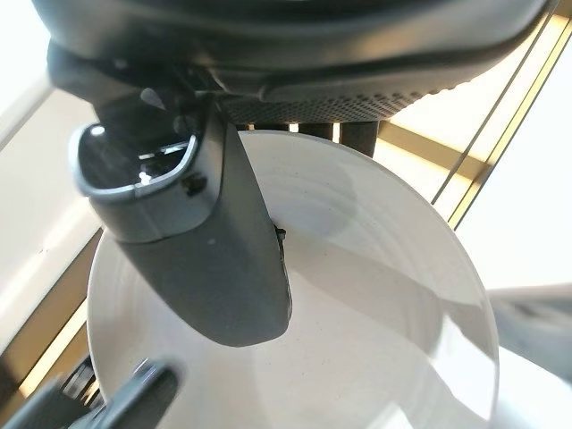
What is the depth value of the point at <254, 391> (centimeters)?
14.4 cm
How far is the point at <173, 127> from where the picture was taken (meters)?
0.050 m
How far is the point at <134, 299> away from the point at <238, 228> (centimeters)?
10.6 cm
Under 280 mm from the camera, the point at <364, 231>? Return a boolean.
True
